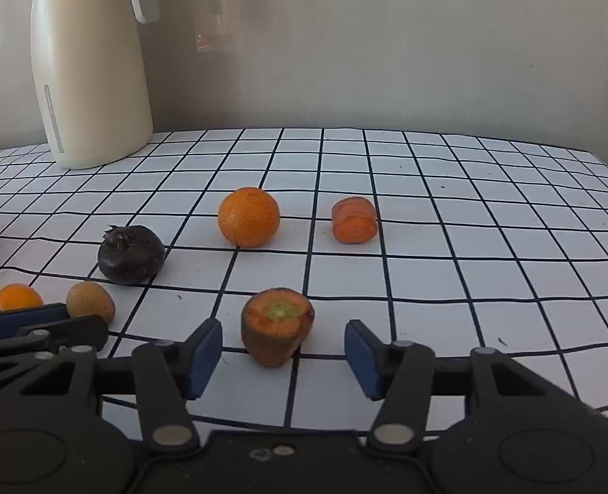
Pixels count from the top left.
depth of pixel column 265, row 320 = 0.16 meters.
distant one of pixel column 517, row 327, pixel column 352, row 52 = Pixel column 352, row 52.
pixel column 605, row 185 depth estimate = 0.33 meters.
pixel column 593, row 338 vs pixel column 135, row 112 nearer camera = Pixel column 593, row 338.
camera depth of pixel column 482, row 72 = 0.40 meters.
